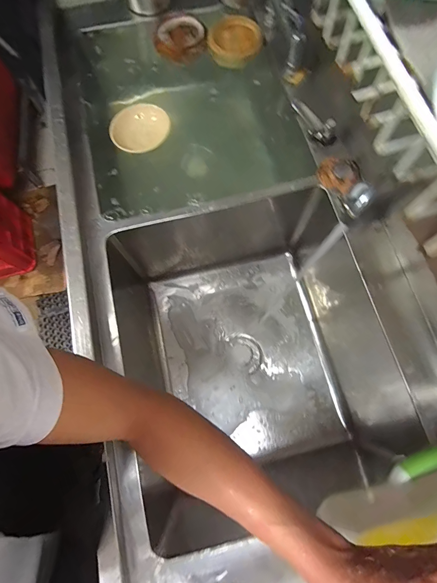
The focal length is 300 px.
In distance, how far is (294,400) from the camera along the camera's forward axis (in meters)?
0.91

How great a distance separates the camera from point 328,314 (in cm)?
102.1

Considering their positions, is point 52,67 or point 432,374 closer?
point 432,374

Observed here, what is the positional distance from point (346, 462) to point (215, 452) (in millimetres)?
569

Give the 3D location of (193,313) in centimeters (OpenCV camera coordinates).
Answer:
(-8.1, 7.2, 99.7)

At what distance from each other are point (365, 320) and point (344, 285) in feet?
0.42

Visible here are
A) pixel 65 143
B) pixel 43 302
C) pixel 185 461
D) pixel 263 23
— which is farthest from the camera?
pixel 43 302

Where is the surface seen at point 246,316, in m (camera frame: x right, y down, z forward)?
(0.091, 0.083, 0.995)

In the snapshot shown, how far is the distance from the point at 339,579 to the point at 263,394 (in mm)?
679

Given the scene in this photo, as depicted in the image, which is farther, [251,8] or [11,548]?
[251,8]

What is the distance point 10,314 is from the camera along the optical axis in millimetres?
235

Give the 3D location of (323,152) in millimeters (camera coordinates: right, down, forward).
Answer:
(254, -335, 731)

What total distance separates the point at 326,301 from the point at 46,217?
1556 millimetres

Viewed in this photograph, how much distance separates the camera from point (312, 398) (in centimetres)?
90.5

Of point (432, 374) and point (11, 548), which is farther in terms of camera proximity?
point (432, 374)

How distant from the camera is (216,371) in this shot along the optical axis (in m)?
0.94

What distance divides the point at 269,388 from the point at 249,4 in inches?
45.06

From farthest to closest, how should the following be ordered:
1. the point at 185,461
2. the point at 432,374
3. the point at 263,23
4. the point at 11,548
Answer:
the point at 263,23 > the point at 432,374 > the point at 185,461 > the point at 11,548

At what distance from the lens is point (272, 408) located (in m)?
0.91

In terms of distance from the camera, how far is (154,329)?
950 millimetres

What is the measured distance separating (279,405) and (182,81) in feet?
3.33

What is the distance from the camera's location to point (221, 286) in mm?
1015

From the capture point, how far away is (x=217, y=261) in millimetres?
1014
